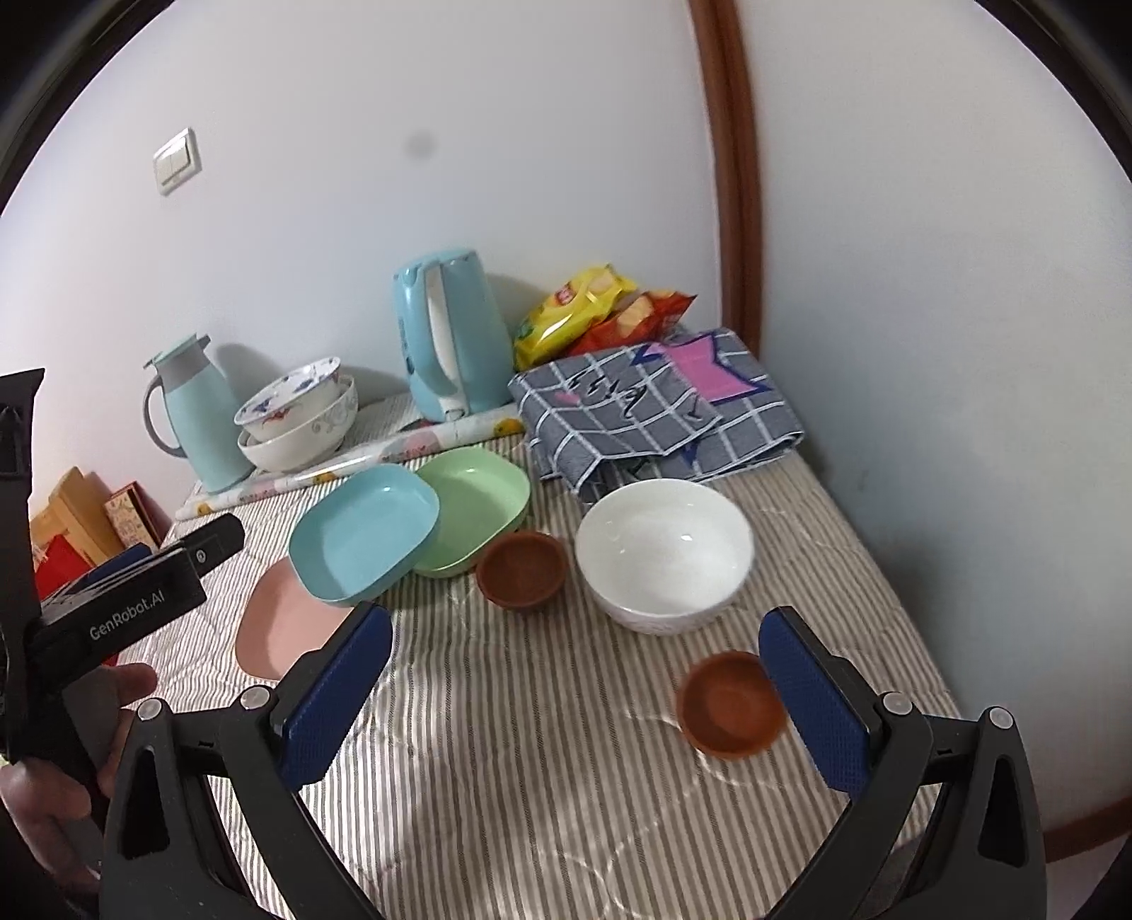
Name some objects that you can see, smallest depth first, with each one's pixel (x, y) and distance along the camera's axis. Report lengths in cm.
- small brown bowl: [728, 707], 24.5 cm
- large white bowl: [663, 556], 33.3 cm
- small brown bowl: [521, 570], 35.3 cm
- blue plastic tray: [351, 546], 36.5 cm
- blue checkered cloth: [700, 407], 43.3 cm
- green plastic tray: [482, 495], 44.2 cm
- floral white bowl: [296, 398], 45.6 cm
- red snack bag: [645, 317], 46.8 cm
- large white bowl: [296, 449], 47.0 cm
- blue electric kettle: [455, 342], 47.7 cm
- yellow snack bag: [586, 300], 52.2 cm

